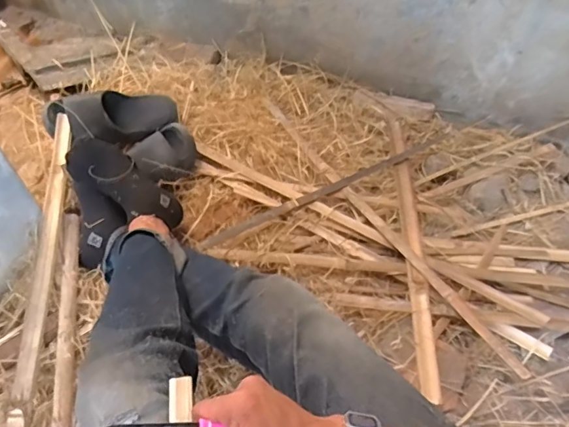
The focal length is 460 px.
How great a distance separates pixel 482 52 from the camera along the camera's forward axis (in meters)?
1.087

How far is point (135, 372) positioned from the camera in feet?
1.608

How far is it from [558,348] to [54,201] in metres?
1.003

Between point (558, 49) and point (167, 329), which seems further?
point (558, 49)

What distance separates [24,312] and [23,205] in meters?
0.197

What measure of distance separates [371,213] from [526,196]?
0.397m

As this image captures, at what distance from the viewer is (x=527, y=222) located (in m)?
1.016

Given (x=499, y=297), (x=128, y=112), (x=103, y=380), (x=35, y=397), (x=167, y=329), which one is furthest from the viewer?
(x=128, y=112)

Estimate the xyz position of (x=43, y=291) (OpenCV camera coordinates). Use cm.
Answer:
(-42.9, 13.9, 82.4)

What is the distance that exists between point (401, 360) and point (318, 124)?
1.973 ft

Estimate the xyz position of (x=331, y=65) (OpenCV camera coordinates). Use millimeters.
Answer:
(126, -394, 1235)

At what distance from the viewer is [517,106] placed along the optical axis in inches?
45.03

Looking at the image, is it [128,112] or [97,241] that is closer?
[97,241]

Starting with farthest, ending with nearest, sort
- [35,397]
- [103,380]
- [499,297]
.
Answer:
[499,297]
[35,397]
[103,380]

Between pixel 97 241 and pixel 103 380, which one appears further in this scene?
pixel 97 241

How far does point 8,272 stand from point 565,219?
1155 mm

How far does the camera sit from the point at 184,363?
56.9 centimetres

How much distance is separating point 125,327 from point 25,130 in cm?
84.1

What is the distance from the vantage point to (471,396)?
78.0 cm

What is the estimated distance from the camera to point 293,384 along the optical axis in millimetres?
554

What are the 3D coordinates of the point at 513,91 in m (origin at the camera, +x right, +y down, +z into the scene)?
(0.556, -0.297, 1.127)

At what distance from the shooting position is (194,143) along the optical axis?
105.0cm

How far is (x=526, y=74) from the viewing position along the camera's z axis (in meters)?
1.100
